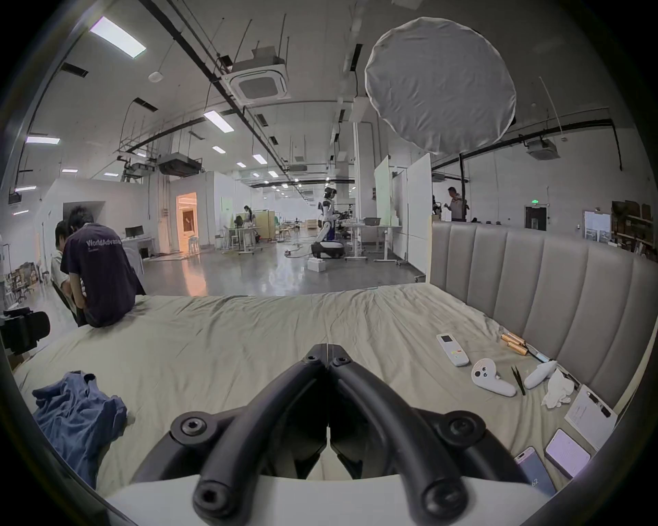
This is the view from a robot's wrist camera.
distance camera to the surface at (192, 265): 14ft
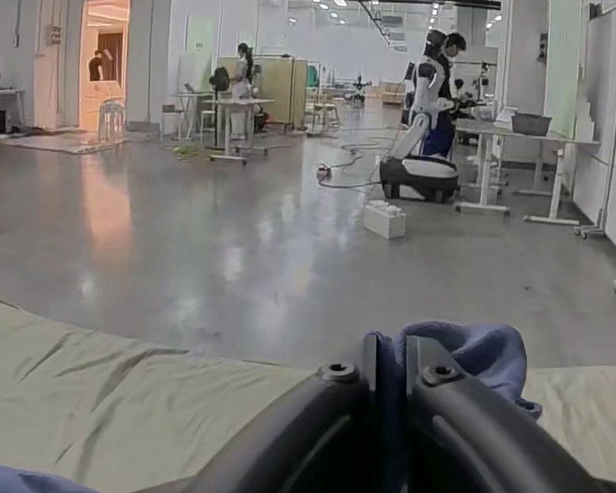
distance camera to the surface at (587, 270): 8ft
